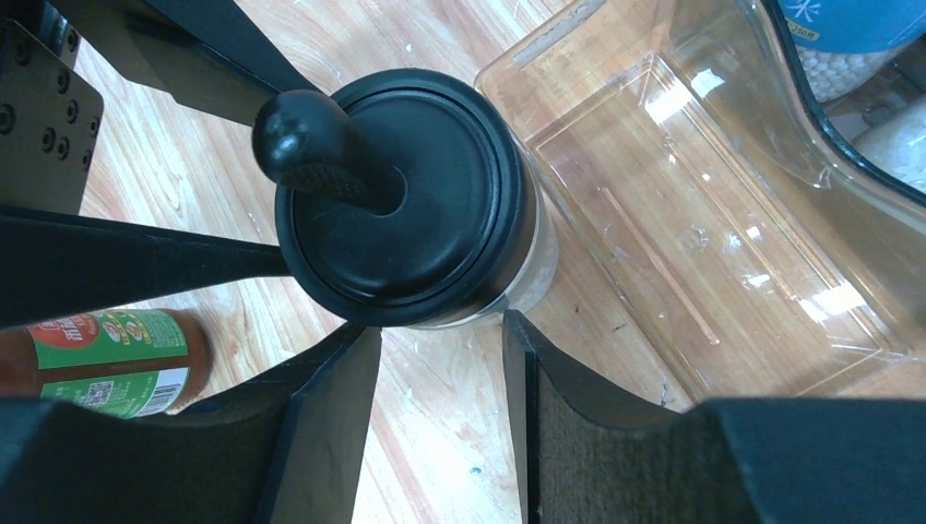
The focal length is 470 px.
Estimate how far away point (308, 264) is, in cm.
10.9
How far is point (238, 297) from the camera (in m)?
0.24
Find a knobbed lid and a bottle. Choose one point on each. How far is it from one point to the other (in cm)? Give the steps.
Knobbed lid: at (410, 266), depth: about 10.3 cm
Bottle: at (120, 360), depth: about 19.6 cm
Offset across the image: about 13.8 cm
Depth offset = 19.6 - 10.3 = 9.3 cm
Total distance = sqrt(offset across the image^2 + depth offset^2) = sqrt(13.8^2 + 9.3^2) = 16.6 cm
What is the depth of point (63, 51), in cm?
12.0
